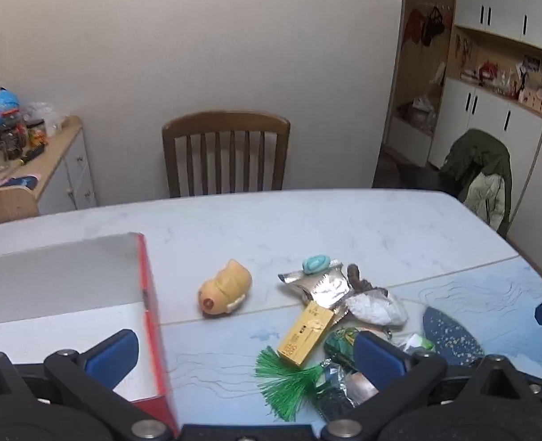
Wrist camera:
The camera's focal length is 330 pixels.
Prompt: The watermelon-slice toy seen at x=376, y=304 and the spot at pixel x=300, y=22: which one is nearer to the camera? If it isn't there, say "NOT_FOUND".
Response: NOT_FOUND

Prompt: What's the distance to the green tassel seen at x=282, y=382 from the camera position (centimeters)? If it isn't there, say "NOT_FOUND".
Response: 33.0 cm

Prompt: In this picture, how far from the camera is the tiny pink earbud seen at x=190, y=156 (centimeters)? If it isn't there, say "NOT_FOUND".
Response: NOT_FOUND

